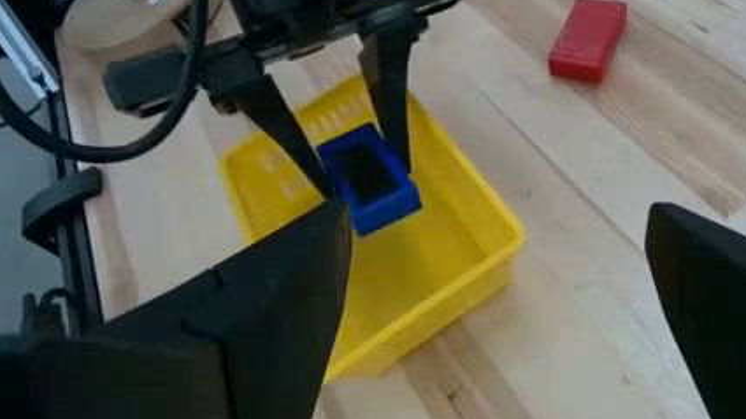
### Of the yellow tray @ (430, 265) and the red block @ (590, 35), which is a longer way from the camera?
red block

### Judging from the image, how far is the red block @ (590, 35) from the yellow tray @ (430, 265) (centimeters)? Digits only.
18.0

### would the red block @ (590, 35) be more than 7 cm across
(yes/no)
No.

